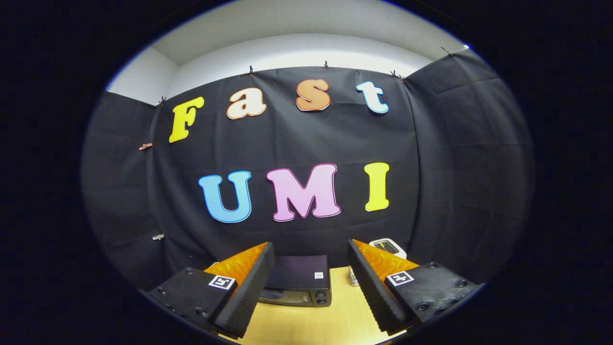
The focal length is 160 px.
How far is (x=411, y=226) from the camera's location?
0.883m

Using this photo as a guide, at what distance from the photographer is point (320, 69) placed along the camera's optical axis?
0.860 m

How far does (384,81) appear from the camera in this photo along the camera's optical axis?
0.887m

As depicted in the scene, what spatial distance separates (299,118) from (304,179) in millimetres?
410

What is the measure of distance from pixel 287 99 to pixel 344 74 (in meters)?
0.495

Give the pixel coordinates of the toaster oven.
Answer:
(298, 280)

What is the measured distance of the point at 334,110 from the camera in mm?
860

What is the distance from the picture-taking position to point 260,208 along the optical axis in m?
0.832

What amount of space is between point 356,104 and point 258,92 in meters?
0.636

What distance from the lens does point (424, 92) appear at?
791mm

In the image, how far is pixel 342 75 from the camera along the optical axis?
0.868 metres

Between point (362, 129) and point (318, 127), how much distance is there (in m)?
0.265

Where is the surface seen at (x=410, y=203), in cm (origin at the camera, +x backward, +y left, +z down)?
(-88.0, -66.1, 18.7)

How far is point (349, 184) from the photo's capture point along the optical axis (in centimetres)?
85.9

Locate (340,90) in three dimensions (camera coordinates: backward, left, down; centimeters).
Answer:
(-86.3, -19.2, -65.9)
